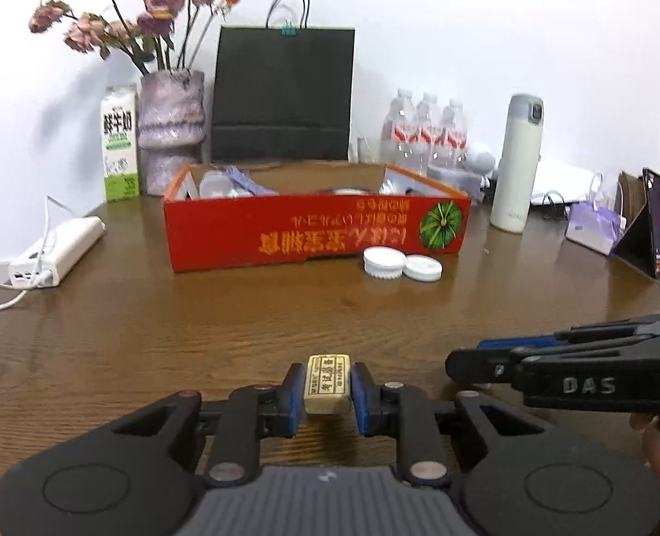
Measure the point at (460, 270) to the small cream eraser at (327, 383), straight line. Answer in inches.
approx. 10 in
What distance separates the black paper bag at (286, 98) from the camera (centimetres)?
approx. 56 cm
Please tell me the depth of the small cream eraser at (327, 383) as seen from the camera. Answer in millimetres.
approx. 136 mm
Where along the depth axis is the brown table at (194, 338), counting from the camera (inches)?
approx. 9 in
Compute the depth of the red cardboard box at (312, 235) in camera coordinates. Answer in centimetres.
approx. 33 cm
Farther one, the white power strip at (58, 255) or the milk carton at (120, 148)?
the milk carton
